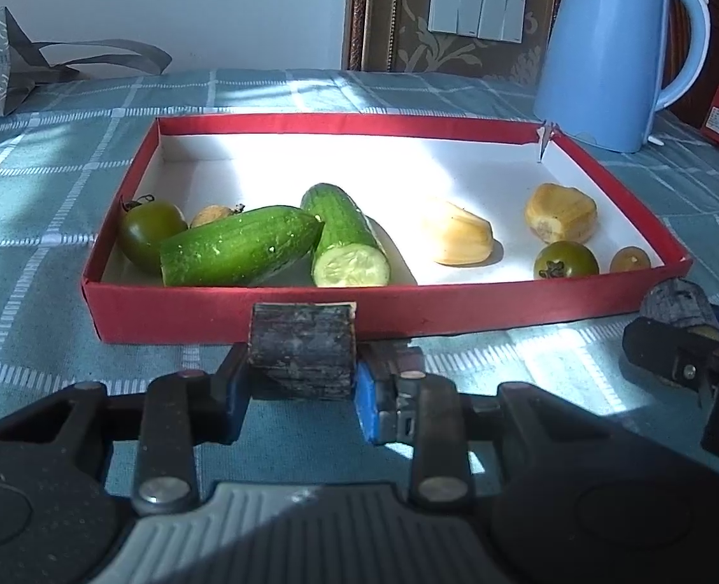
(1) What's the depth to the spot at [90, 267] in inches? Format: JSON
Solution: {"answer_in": 7}
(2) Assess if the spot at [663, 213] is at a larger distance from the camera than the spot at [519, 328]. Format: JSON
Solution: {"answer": true}
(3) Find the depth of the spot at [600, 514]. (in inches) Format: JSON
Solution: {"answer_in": 2}
